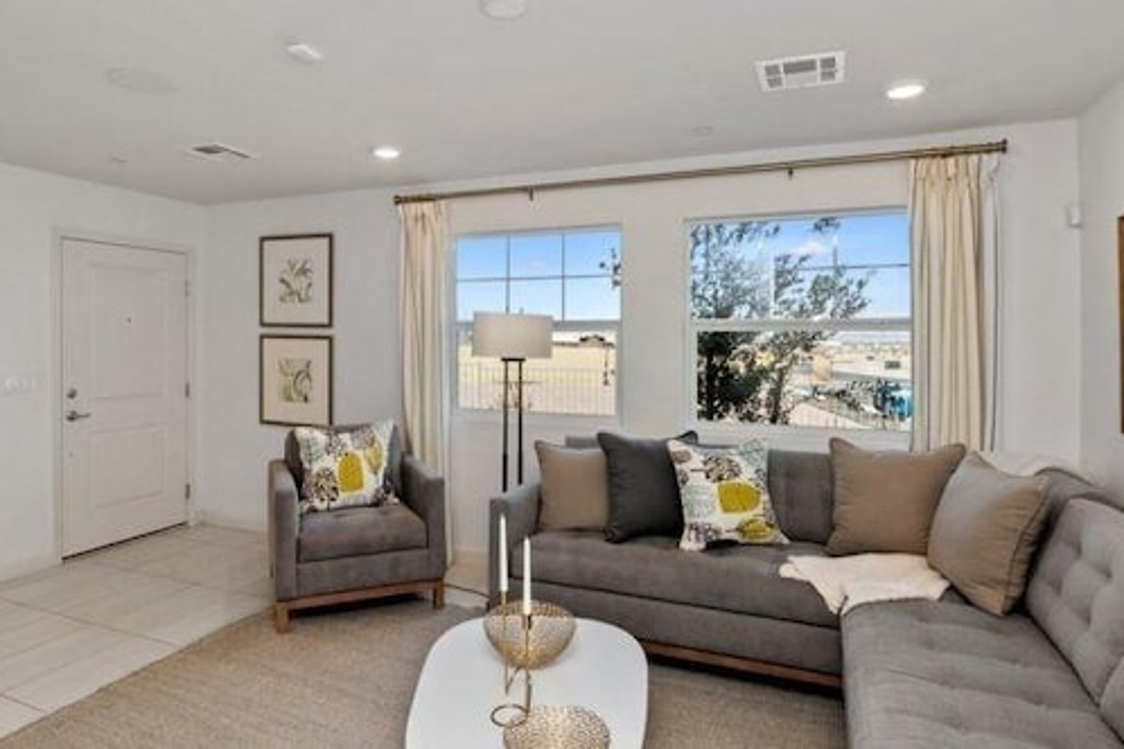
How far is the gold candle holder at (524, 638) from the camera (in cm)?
227.0
